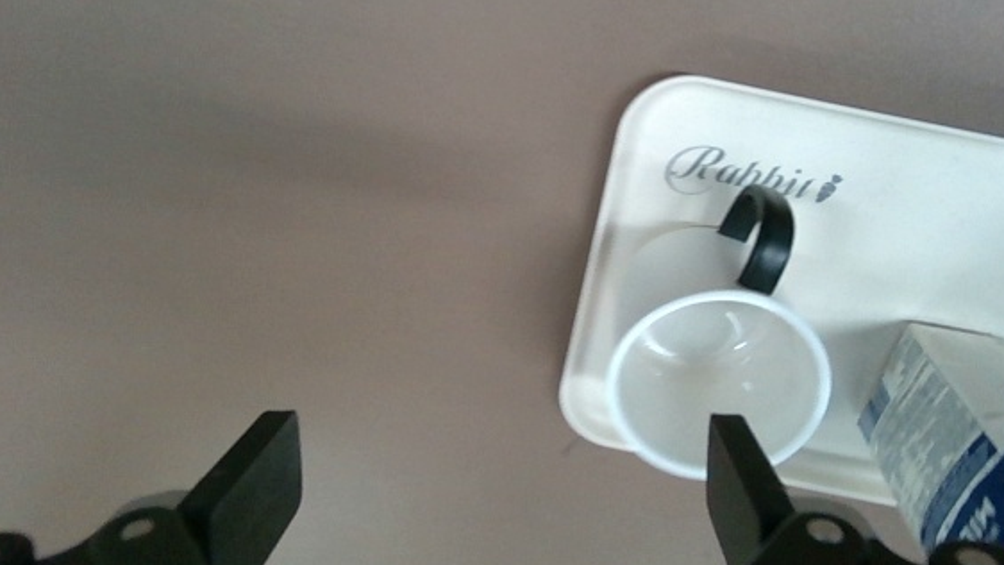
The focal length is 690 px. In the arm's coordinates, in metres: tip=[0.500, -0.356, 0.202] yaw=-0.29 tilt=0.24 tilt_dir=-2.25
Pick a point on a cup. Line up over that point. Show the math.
Cup: at (710, 347)
Going straight down, the gripper lands at: (563, 185)
Gap right in the image ~ 0.081 m
Gap up in the image ~ -0.094 m
Image right, in the arm's axes = (cos(yaw), sin(yaw)) = (cos(-0.29), sin(-0.29)) = (0.958, -0.286)
Image up, in the arm's axes = (-sin(yaw), cos(yaw)) = (0.286, 0.958)
Move = gap right * image right + gap up * image up = 0.081 * (0.958, -0.286) + (-0.094) * (0.286, 0.958) = (0.051, -0.113) m
Target = tip + move = (0.500, -0.356) + (0.051, -0.113) = (0.551, -0.469) m
Length of the move = sqrt(0.051**2 + (-0.113)**2) = 0.124 m
Already lined up (within 0.02 m)? 0.124 >= 0.02, so no
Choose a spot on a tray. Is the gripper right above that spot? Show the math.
Tray: at (928, 222)
Going straight down, the gripper lands at: (563, 185)
Gap right in the image ~ 0.188 m
Gap up in the image ~ -0.018 m
Image right, in the arm's axes = (cos(yaw), sin(yaw)) = (cos(-0.29), sin(-0.29)) = (0.958, -0.286)
Image up, in the arm's axes = (-sin(yaw), cos(yaw)) = (0.286, 0.958)
Move = gap right * image right + gap up * image up = 0.188 * (0.958, -0.286) + (-0.018) * (0.286, 0.958) = (0.175, -0.071) m
Target = tip + move = (0.500, -0.356) + (0.175, -0.071) = (0.675, -0.427) m
Length of the move = sqrt(0.175**2 + (-0.071)**2) = 0.189 m
Lined up (within 0.02 m)? 0.189 >= 0.02, so no
